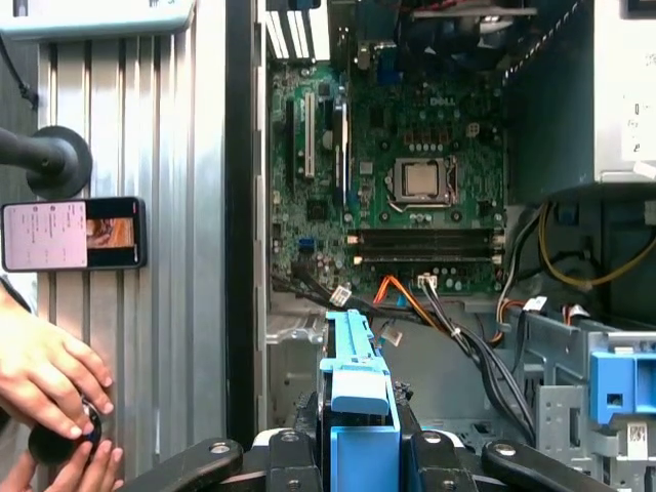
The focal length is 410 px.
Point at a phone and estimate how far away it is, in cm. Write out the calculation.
Location: (94, 233)
Endpoints: (72, 199), (74, 269)
Size in pixels = √((74 − 72)² + (269 − 199)²) = 70 px
Physical size ≈ 7.7 cm
Distance from the camera = focal length × physical size ÷ size in pixels = 410 × 7.7 ÷ 70 = 45.1 cm
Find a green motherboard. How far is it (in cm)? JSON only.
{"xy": [424, 140], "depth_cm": 41.8}
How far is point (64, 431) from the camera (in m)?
0.40
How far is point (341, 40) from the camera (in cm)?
37.6
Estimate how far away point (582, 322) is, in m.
0.36
